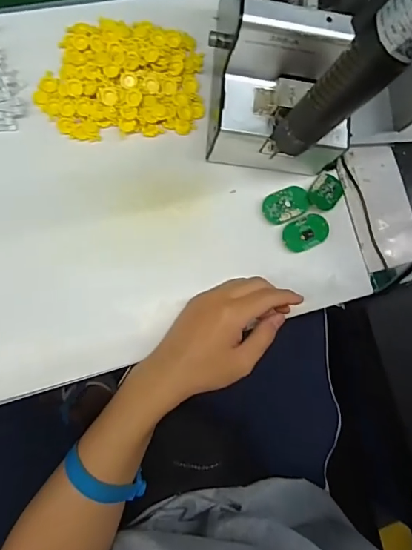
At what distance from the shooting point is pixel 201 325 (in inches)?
15.22

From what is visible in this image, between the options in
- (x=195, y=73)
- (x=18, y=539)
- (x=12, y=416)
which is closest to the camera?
(x=18, y=539)

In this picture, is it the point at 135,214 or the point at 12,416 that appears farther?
the point at 12,416

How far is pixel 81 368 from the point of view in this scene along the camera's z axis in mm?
423

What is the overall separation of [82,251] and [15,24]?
0.810 ft

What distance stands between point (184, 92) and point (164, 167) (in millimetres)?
86

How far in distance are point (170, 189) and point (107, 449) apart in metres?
0.26

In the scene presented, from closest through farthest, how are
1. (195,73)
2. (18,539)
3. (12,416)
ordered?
1. (18,539)
2. (195,73)
3. (12,416)

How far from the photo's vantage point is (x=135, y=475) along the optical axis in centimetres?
43.2

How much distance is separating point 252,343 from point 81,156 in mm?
255

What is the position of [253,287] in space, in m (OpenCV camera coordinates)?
(0.044, 0.011, 0.404)

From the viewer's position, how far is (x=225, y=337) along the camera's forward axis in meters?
0.38

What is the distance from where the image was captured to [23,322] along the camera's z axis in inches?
16.51

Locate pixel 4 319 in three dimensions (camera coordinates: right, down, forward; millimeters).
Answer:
(-193, 42, 415)

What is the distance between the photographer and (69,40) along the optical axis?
44.9 cm

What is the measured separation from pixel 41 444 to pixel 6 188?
1.117 feet

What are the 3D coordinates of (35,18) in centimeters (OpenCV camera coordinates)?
(-18.0, -27.1, 45.7)

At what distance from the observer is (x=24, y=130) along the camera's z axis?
43.4 cm

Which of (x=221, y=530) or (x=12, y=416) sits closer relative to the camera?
(x=221, y=530)

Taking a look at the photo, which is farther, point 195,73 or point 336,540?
point 195,73

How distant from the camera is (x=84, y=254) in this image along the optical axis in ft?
1.45

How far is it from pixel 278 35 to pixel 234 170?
146 mm

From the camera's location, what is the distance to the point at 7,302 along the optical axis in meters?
0.42
